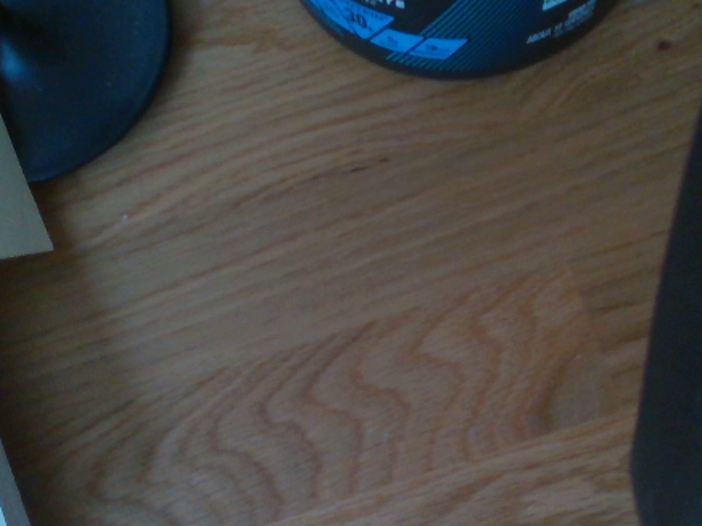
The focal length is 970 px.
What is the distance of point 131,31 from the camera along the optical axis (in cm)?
33.2

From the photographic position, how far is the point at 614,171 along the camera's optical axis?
0.313m

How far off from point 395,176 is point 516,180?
0.039 meters

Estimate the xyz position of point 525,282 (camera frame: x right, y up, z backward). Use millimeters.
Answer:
(55, -6, -308)

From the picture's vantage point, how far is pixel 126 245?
322mm

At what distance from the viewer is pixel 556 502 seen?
0.959 ft

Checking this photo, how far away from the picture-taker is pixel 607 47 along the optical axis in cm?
32.4

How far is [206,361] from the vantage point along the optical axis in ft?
1.021

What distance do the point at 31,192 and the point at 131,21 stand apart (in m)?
0.067

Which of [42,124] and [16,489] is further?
[42,124]

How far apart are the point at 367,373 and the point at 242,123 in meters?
0.095

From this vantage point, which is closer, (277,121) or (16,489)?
(16,489)

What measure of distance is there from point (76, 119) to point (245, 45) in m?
0.062

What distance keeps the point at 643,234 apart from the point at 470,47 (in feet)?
0.265

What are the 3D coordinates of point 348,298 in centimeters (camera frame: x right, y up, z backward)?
(-0.1, -1.1, -31.2)

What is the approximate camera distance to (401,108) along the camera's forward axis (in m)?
0.325

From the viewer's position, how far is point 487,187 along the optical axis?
1.036 ft

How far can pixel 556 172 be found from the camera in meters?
0.315

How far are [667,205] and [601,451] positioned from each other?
0.081 metres

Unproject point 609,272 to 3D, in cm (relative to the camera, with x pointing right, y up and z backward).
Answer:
(8.2, -0.3, -30.6)

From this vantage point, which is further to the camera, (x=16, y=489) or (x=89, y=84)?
(x=89, y=84)
